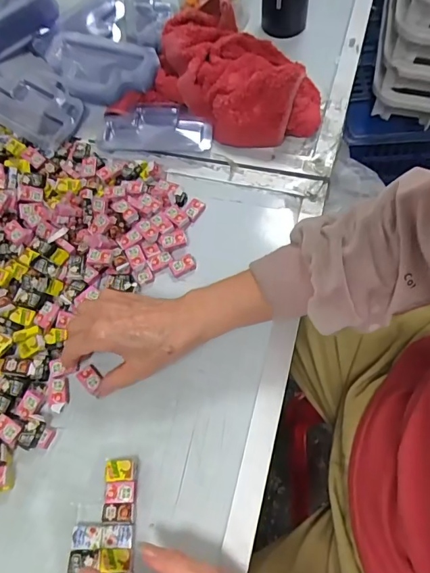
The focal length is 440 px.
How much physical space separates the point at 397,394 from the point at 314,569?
200mm

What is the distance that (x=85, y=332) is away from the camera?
1.261 ft

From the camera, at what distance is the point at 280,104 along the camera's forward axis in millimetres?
488

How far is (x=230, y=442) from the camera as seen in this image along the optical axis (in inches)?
15.49

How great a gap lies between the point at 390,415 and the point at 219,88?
40.0cm

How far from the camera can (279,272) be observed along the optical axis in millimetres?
375

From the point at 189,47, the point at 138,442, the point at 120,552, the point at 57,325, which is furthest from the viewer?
the point at 189,47

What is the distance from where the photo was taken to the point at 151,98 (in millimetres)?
555

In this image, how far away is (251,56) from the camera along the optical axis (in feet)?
1.747

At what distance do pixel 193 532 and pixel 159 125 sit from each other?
458 mm

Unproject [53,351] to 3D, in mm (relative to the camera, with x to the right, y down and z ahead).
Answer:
(-161, 65, 434)

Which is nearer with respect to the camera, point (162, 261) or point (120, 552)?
point (120, 552)

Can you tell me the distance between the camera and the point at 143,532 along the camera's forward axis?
1.213ft

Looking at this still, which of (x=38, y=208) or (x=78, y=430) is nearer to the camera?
(x=78, y=430)

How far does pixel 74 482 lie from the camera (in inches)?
15.31

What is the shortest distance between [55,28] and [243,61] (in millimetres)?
287

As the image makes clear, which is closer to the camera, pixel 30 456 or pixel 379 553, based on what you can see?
pixel 379 553

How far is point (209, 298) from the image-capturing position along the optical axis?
38.0cm

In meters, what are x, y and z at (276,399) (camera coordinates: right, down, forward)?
(0.056, 0.103, 0.400)

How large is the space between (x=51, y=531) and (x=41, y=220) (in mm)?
306

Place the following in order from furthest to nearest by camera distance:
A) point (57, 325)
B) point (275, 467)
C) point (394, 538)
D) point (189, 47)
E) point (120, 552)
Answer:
1. point (275, 467)
2. point (189, 47)
3. point (57, 325)
4. point (120, 552)
5. point (394, 538)

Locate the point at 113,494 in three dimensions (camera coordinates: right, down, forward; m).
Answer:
(-0.086, 0.178, 0.374)

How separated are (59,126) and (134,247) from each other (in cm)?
20.4
